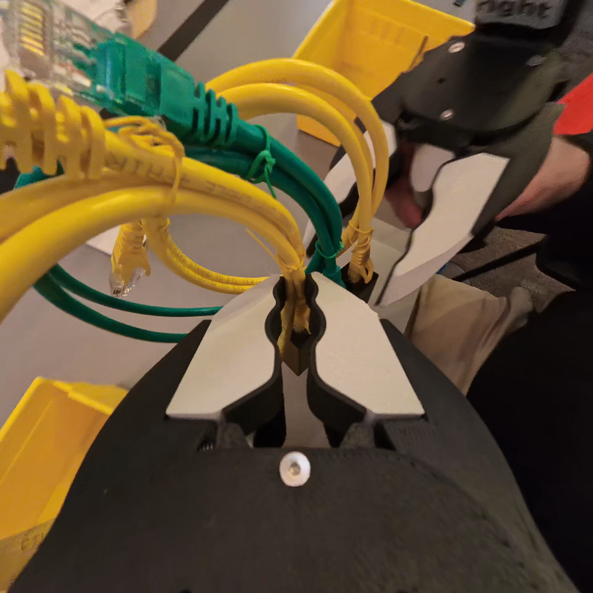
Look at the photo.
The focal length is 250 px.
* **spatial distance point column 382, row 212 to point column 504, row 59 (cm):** 28
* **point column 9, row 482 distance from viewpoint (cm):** 24
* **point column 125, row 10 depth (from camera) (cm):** 25
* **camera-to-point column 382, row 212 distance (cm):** 40
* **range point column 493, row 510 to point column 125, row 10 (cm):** 44
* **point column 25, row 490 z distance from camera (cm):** 26
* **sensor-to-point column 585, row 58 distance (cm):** 152
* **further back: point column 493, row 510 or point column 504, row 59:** point column 504, row 59
